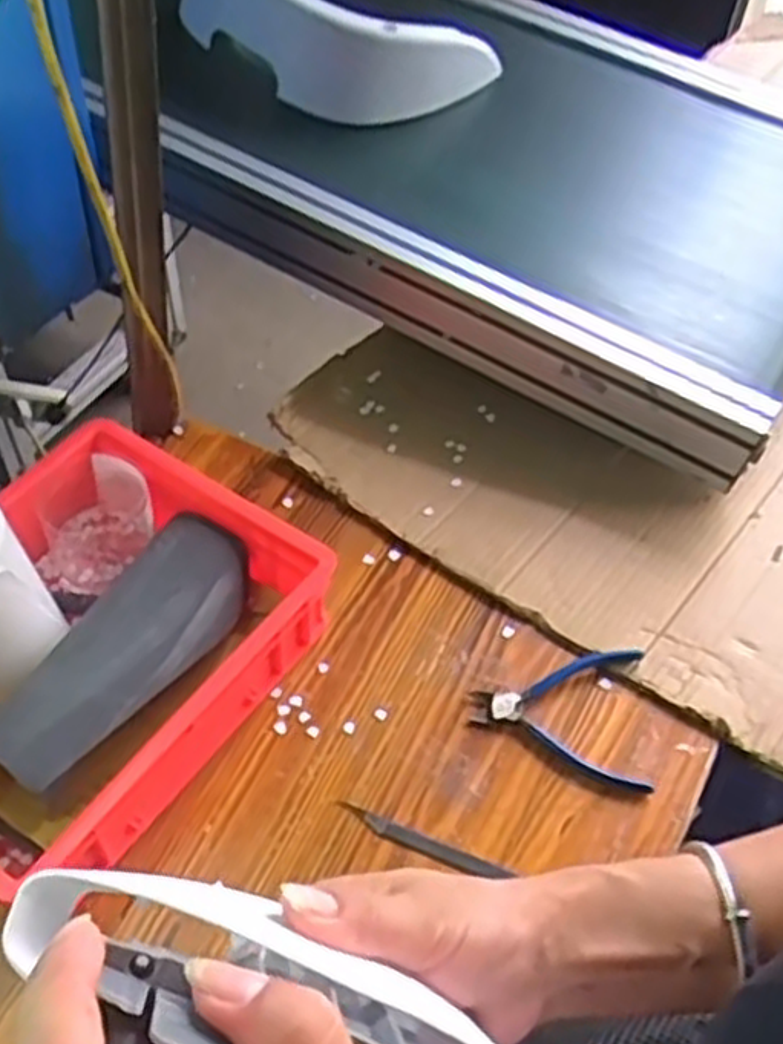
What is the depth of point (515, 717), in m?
0.76
